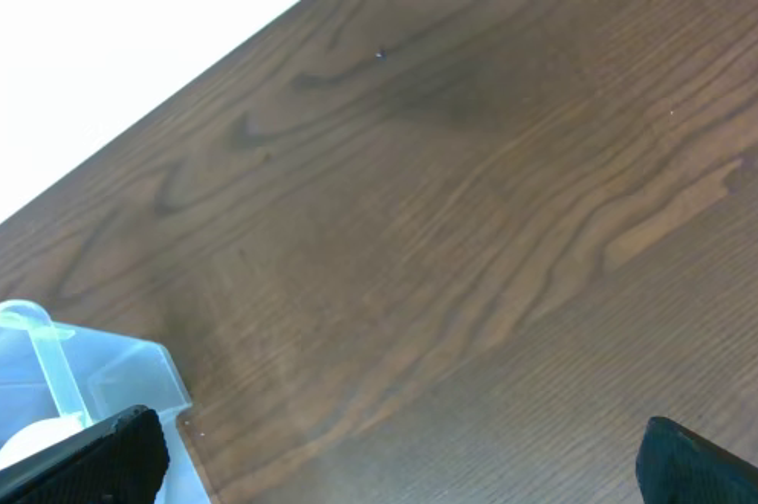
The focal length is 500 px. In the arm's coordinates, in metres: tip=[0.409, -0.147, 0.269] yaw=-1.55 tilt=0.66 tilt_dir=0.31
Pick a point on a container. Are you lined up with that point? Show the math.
Container: pixel (26, 368)
Going straight down, the gripper lands at: (477, 393)
Gap right in the picture ≈ -0.322 m
Gap up in the picture ≈ 0.015 m
Picture right, in the arm's axes = (cos(yaw), sin(yaw)) = (cos(-1.55), sin(-1.55)) = (0.021, -1.000)
Picture up, in the arm's axes = (-sin(yaw), cos(yaw)) = (1.000, 0.021)
Move = gap right · picture right + gap up · picture up = -0.322 · (0.021, -1.000) + 0.015 · (1.000, 0.021) = (0.008, 0.322) m
Target = tip + move = (0.409, -0.147) + (0.008, 0.322) = (0.417, 0.175) m
Length of the move = √(0.008² + 0.322²) = 0.322 m
Lined up (within 0.02 m)? 0.322 ≥ 0.02, so no
